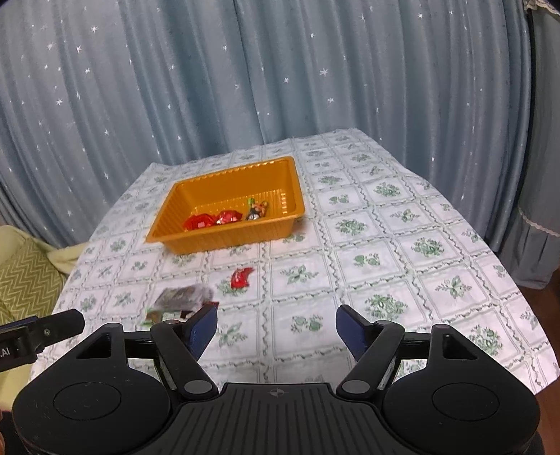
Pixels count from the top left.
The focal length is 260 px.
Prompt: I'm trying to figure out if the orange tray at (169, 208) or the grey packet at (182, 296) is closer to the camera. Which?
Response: grey packet

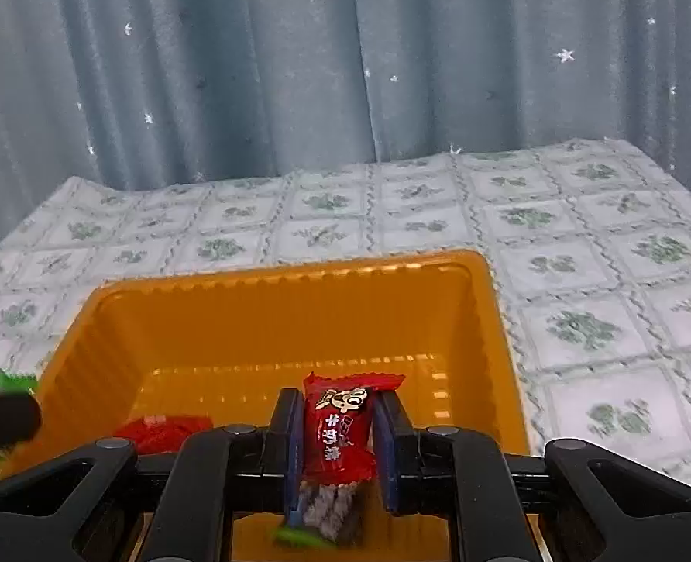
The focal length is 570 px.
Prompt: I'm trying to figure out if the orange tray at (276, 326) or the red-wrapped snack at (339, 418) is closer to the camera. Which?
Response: red-wrapped snack

